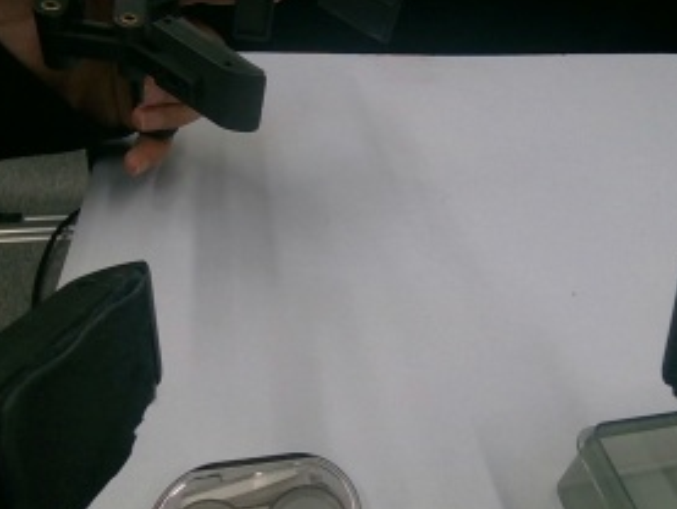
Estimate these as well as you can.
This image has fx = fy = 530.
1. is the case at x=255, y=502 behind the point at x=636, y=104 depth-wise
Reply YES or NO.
NO
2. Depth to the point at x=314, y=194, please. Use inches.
11.9 in
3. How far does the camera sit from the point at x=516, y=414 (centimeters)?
20.9 cm
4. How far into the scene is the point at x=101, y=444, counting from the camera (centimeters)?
7.3 cm
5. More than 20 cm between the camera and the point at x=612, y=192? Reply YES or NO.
YES
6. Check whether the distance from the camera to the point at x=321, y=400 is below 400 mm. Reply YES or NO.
YES
